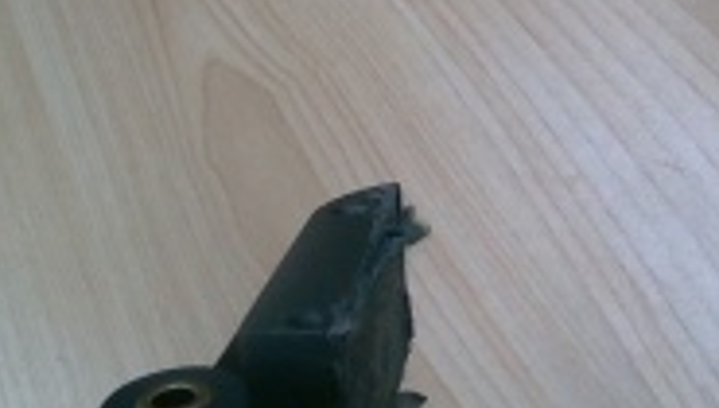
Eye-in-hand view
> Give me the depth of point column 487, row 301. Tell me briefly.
0.183 m, roughly.
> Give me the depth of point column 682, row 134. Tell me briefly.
0.184 m, roughly.
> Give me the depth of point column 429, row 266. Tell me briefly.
0.192 m, roughly.
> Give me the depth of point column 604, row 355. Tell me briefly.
0.168 m, roughly.
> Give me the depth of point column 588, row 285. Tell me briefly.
0.176 m, roughly.
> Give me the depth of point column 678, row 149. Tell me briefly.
0.182 m, roughly.
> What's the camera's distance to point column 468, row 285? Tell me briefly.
About 0.186 m from the camera.
